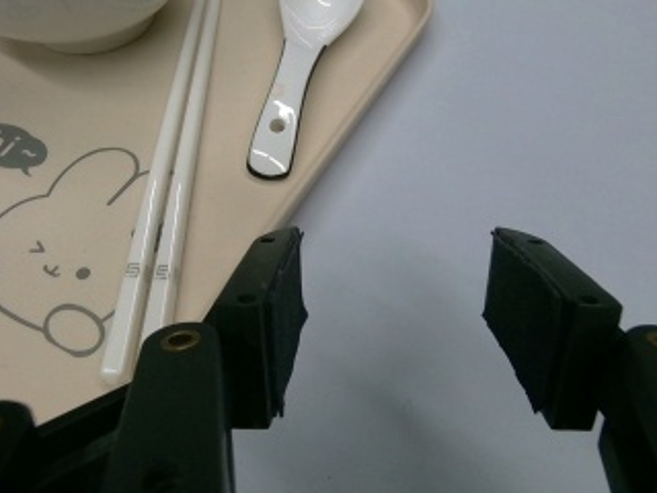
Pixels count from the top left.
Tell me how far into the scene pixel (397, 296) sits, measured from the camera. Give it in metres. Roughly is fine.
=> 0.16 m
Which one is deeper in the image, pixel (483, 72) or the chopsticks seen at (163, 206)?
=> pixel (483, 72)
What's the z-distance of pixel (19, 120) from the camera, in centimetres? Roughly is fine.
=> 19 cm
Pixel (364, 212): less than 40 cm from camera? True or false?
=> true
